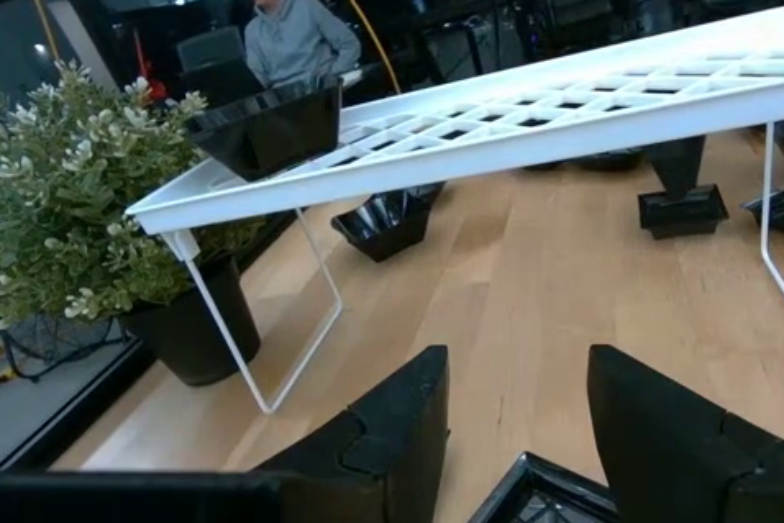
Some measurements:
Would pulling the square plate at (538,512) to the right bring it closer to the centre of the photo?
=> No
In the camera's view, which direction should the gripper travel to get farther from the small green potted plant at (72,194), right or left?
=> Right
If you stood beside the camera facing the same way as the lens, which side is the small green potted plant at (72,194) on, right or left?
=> Left
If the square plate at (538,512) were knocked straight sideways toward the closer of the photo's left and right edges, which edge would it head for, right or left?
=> Right
